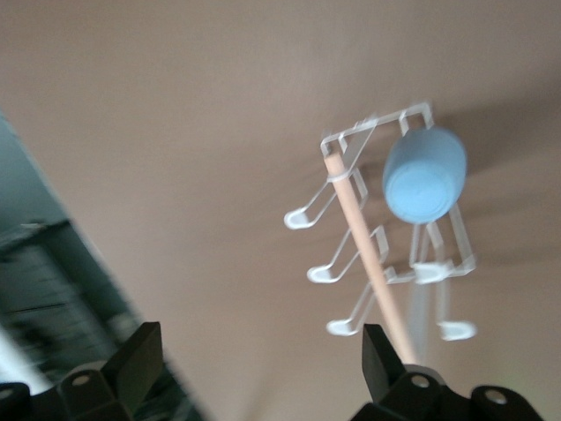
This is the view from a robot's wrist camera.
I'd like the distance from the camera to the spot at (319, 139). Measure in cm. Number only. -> 45.2
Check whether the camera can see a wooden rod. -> yes
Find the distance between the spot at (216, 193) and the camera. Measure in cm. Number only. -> 56.1
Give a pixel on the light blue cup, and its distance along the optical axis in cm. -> (424, 173), 25.6 cm
